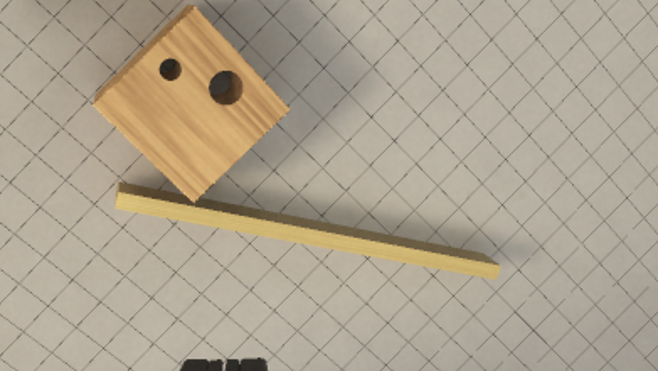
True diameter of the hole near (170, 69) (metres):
0.010
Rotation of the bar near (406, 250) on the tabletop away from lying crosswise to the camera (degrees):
15
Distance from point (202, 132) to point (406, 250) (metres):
0.130
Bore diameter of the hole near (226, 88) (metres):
0.016
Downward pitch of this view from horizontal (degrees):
69
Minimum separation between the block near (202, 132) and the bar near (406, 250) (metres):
0.006
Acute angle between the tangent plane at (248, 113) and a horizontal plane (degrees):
0
